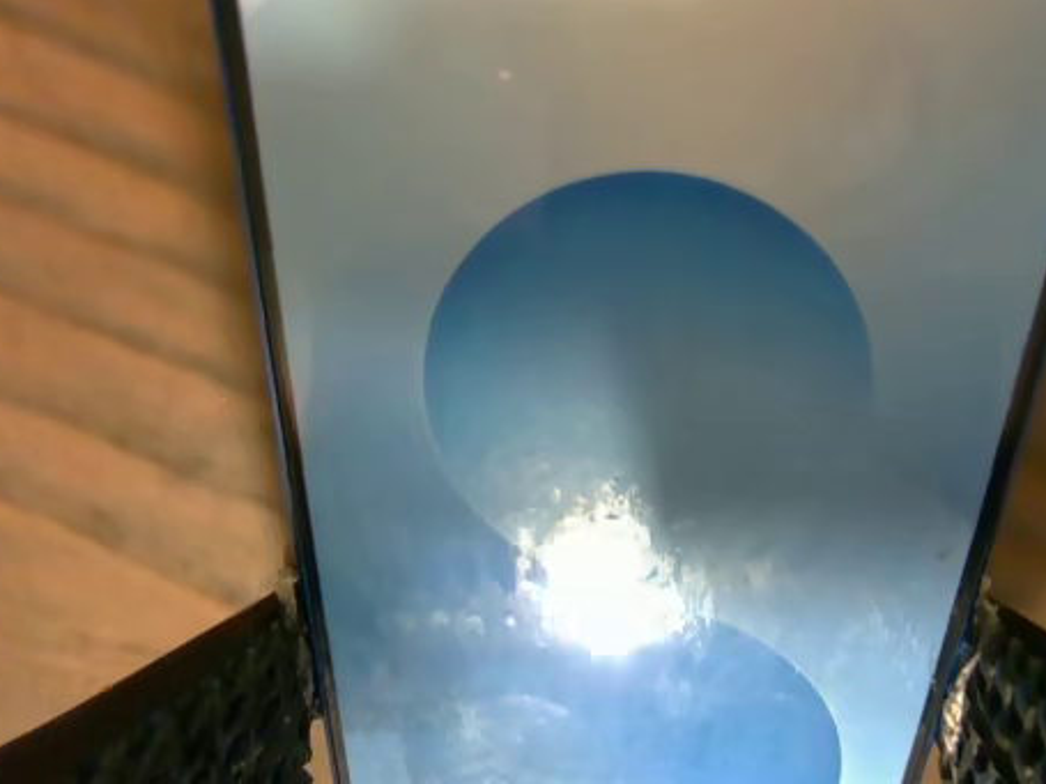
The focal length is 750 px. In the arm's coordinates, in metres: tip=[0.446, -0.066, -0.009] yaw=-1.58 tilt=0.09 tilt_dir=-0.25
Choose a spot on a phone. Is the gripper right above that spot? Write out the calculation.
Phone: pixel (651, 371)
Going straight down, the gripper lands at: (626, 634)
Error right in the picture ~ 0.003 m
Error up in the picture ~ 0.039 m
Picture right, in the arm's axes = (cos(yaw), sin(yaw)) = (cos(-1.58), sin(-1.58)) = (-0.009, -1.000)
Picture up, in the arm's axes = (-sin(yaw), cos(yaw)) = (1.000, -0.009)
Move = error right * picture right + error up * picture up = 0.003 * (-0.009, -1.000) + 0.039 * (1.000, -0.009) = (0.039, -0.003) m
New position = tip + move = (0.446, -0.066) + (0.039, -0.003) = (0.485, -0.069) m
Distance to move = sqrt(0.039**2 + (-0.003)**2) = 0.039 m
Lined up (within 0.02 m)? 0.039 >= 0.02, so no
